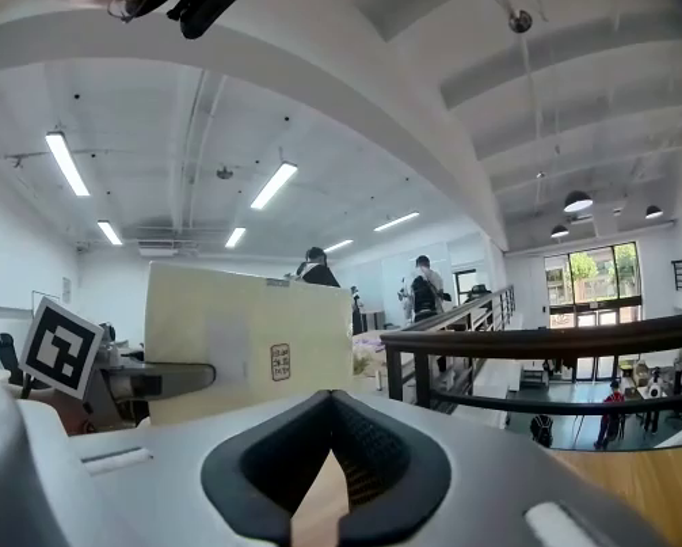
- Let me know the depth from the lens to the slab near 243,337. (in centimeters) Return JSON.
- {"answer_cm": 21.9}
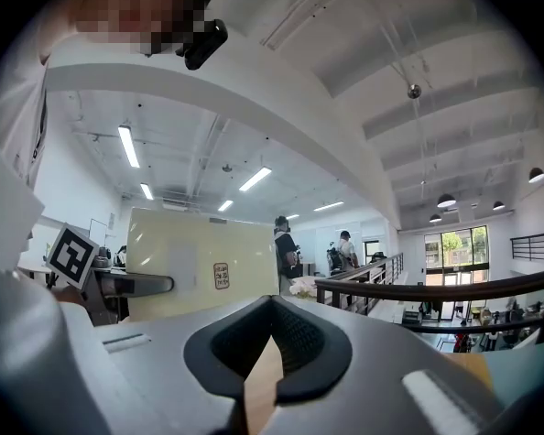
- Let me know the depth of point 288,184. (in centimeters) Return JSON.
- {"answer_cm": 489.4}
